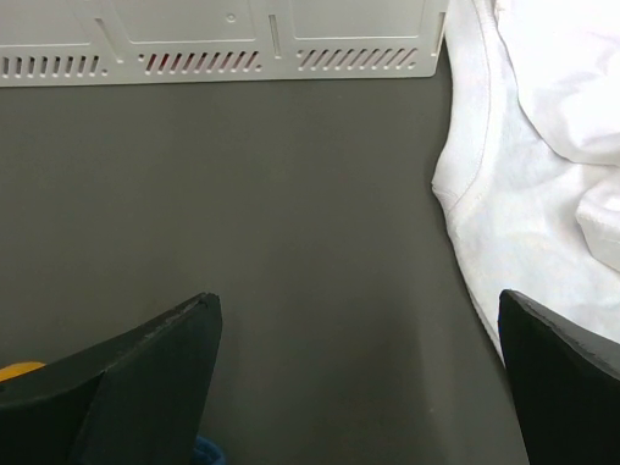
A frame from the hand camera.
Operator: Splitting the image down the middle and listing items per half, on which half's list, left or right, does the cloth at pixel [585, 183] appear?
Robot: Right
Operator: Sweeping sideways from the photo's centre, which direction gets you to the white perforated plastic basket at pixel [48, 16] before you hit the edge, left or right?
Robot: Left
